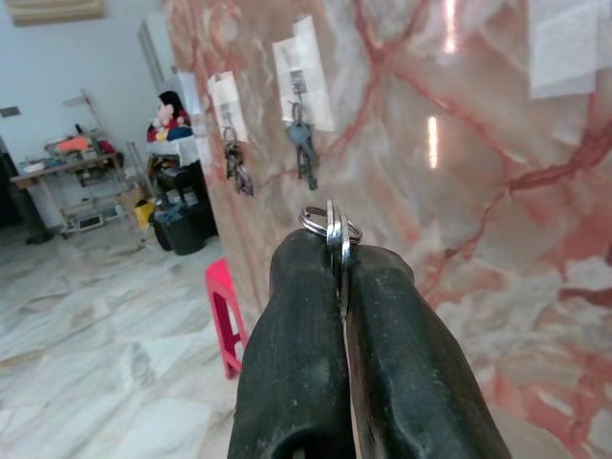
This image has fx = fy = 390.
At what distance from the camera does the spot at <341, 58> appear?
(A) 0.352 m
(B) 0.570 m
A
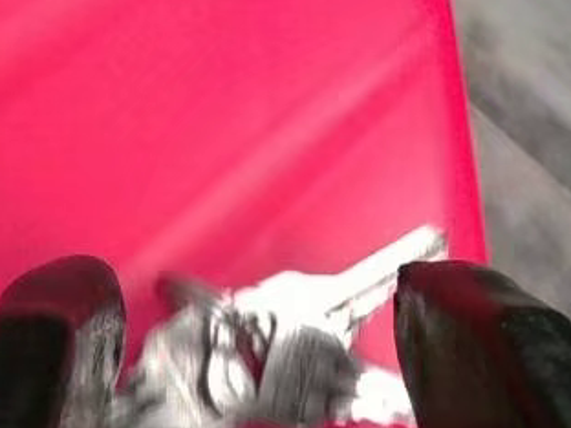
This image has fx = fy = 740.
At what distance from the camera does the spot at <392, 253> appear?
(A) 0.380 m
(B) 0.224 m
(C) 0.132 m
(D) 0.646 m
C
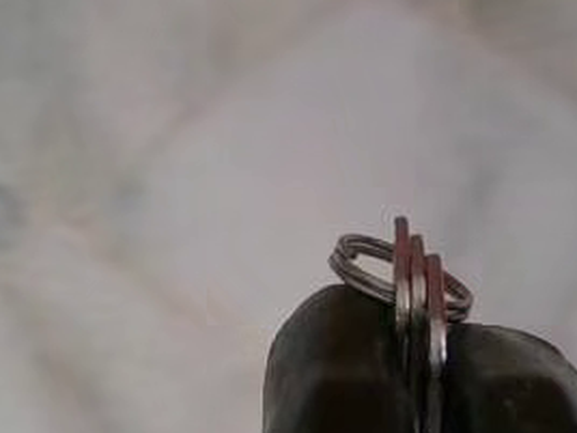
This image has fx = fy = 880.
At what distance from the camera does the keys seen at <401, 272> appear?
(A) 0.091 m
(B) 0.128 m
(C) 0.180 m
A
